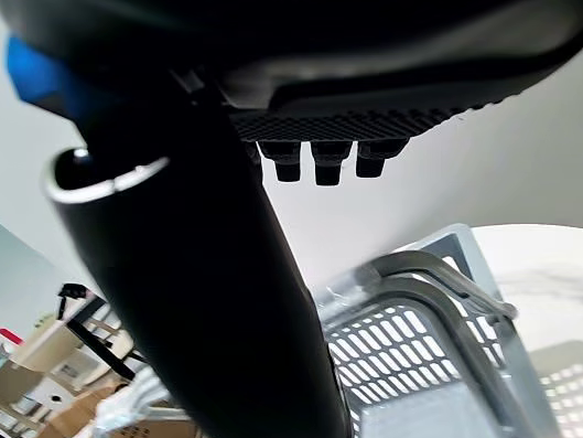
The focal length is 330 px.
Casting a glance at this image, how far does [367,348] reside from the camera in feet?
1.275

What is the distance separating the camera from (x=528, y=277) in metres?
0.443

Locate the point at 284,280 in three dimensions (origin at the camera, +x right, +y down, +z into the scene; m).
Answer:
(-0.001, 0.011, 0.060)

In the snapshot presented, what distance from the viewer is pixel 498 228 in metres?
0.553

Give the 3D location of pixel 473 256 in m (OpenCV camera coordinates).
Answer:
(0.165, 0.034, 0.292)

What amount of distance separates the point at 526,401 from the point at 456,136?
516mm

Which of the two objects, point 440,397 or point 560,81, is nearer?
point 440,397

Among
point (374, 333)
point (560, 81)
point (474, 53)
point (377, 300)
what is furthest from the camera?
point (560, 81)

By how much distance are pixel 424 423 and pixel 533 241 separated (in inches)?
12.31

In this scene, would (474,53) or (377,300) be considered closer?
(474,53)

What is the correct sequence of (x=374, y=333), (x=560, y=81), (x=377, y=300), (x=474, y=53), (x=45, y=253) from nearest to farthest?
(x=474, y=53)
(x=377, y=300)
(x=374, y=333)
(x=560, y=81)
(x=45, y=253)

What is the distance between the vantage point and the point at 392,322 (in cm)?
36.7

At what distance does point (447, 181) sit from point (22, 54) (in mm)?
678

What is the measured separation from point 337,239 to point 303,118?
0.641 metres

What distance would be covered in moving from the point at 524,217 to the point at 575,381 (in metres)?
0.414

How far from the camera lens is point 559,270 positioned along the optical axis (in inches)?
16.43

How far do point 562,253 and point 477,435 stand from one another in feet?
0.880

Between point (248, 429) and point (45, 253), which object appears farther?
point (45, 253)

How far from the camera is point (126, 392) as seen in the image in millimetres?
242

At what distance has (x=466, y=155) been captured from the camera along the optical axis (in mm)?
615

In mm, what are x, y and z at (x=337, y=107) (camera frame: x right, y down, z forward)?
(9, -22, 67)

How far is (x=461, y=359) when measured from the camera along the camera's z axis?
5.77 inches

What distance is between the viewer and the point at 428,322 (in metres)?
0.144
